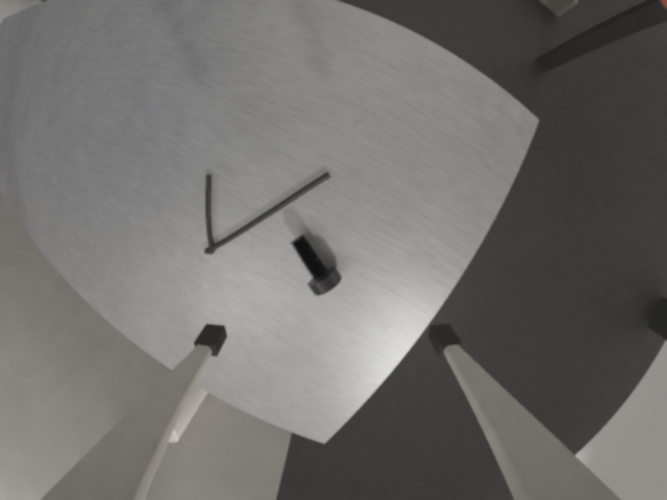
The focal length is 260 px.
Operator: Between the surface at [155, 490] and the bolt located at [316, 268], how far is it? I need it in inches.
Robot: 20.2
Operator: Which of these is closer to the viewer: the surface at [267, 493] or the bolt located at [316, 268]?
Robot: bolt located at [316, 268]
Operator: Out of the surface at [75, 363] and the surface at [395, 457], which is closer in?
Robot: surface at [75, 363]
Operator: Camera distance of the surface at [155, 490]? I need it in inches.
Robot: 9.9
Operator: Checking: how far is the surface at [253, 268] from my camera right now? I need it in inches.
Robot: 10.1
Operator: How far off is the surface at [364, 297] from whoever took this picture? I need it in inches.
Robot: 10.1
Operator: Tell me the distance between the camera and the surface at [436, 91]. I need it in inches.
Robot: 8.0
Operator: what is distance between the surface at [364, 297] and the surface at [395, 457]
I need it in inches.
Robot: 84.5
